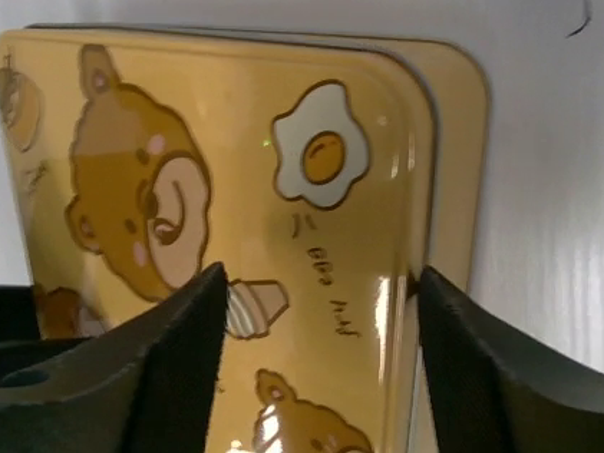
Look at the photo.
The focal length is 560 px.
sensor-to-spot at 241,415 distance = 19.7 cm
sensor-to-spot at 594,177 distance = 16.3 cm
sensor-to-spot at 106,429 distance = 7.1 cm
